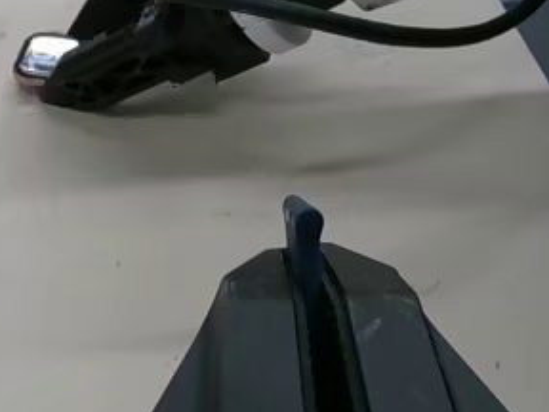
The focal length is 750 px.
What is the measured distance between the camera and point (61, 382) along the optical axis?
23.5 cm

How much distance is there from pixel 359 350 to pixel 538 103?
0.278 m

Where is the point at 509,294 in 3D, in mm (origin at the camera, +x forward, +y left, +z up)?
(251, -77, -29)

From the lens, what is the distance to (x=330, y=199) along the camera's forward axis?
0.936 feet

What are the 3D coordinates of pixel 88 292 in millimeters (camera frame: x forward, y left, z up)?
(260, 66, -31)

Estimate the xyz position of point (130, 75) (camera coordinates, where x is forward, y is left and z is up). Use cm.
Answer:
(30.9, 6.1, 5.4)

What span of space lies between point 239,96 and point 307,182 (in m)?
0.064

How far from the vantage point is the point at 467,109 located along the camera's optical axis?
321 millimetres

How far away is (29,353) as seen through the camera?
0.796 ft

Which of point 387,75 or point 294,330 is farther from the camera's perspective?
point 387,75

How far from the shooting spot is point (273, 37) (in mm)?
280

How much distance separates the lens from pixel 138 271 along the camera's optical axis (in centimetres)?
26.5

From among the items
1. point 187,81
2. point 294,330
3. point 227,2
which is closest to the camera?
point 294,330

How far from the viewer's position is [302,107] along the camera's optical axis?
326 millimetres

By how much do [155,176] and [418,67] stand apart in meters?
0.132

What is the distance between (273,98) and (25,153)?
11.0cm

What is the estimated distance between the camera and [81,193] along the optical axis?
29.5 cm

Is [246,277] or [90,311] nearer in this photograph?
[246,277]

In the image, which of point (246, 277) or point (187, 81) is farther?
point (187, 81)

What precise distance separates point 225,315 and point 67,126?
269mm

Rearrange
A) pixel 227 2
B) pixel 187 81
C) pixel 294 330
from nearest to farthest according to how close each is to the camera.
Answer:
pixel 294 330 → pixel 227 2 → pixel 187 81

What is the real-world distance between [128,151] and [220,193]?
0.048 meters

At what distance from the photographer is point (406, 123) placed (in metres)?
0.316
